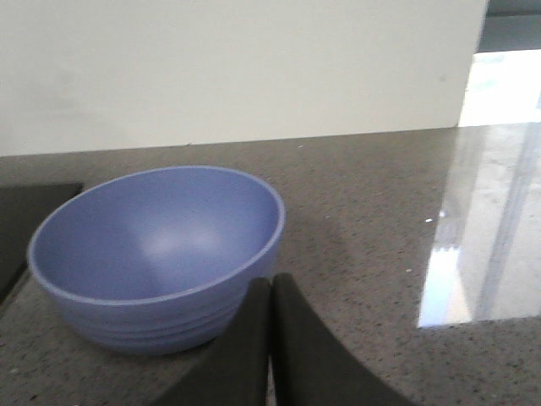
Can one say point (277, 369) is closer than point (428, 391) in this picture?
Yes

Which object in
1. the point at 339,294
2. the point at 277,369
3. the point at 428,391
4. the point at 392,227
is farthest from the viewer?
the point at 392,227

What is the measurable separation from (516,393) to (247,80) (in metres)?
0.434

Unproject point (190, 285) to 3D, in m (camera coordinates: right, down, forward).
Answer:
(-0.060, 0.066, 0.300)

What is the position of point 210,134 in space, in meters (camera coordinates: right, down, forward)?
(-0.087, -0.081, 0.564)

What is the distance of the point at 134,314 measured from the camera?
0.192 metres

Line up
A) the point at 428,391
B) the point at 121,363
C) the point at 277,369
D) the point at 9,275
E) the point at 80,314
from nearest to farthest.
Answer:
1. the point at 277,369
2. the point at 80,314
3. the point at 428,391
4. the point at 121,363
5. the point at 9,275

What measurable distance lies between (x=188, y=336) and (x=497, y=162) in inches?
16.24

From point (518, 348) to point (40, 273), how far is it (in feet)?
0.899

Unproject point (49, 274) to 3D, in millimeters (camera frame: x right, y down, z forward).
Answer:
(-126, 45, 235)

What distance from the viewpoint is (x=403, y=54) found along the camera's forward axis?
539mm

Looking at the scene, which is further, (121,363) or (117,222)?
(117,222)

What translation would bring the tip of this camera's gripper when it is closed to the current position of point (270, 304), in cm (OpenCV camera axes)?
(-0.2, -0.6, -2.2)

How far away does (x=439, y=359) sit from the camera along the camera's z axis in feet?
0.811

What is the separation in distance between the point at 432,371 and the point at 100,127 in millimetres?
480

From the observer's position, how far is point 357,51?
1.743 ft

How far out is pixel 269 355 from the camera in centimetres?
8.6

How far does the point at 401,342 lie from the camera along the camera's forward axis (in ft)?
0.848

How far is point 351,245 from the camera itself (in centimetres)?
34.7

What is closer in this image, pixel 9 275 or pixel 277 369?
pixel 277 369

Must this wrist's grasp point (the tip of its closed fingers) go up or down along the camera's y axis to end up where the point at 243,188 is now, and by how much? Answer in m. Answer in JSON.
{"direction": "up", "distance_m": 0.036}

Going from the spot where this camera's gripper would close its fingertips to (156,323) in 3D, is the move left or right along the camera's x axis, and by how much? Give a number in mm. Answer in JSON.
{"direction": "left", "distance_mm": 56}

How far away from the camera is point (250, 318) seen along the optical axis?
0.290ft

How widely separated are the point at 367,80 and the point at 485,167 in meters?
0.185

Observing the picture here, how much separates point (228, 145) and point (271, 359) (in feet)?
1.520

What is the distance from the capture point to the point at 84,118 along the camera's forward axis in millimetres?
538

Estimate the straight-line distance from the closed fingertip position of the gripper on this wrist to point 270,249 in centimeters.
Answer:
10.6
